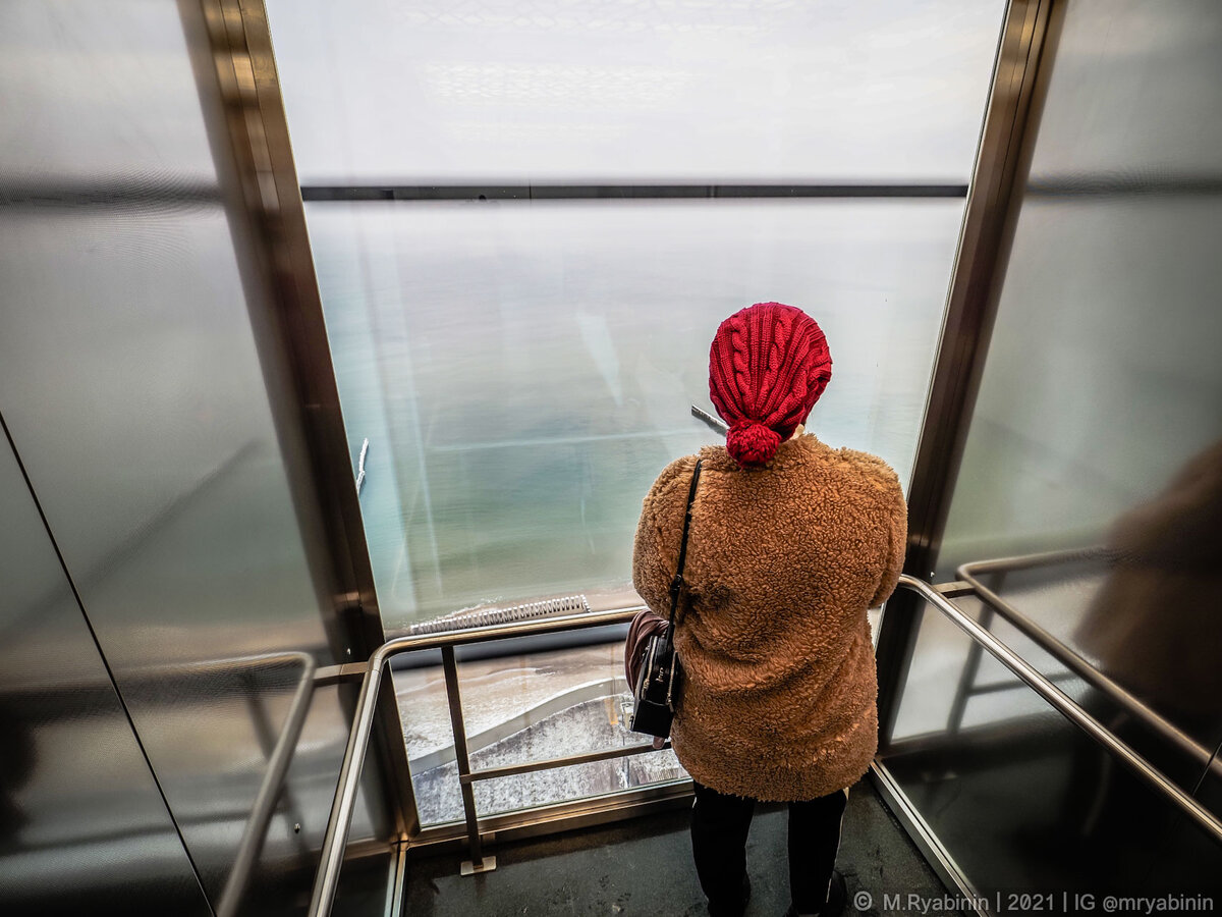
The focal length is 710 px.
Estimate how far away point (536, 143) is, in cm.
170.5
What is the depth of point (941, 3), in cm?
172.5
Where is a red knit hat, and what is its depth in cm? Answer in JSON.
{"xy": [766, 377], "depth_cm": 119.2}
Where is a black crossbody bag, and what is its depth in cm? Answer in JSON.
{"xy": [662, 656], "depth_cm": 153.7}
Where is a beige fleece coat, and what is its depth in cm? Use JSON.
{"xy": [775, 613], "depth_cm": 133.8}
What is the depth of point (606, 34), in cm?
164.2
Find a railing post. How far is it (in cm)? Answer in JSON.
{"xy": [463, 768], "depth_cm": 208.6}
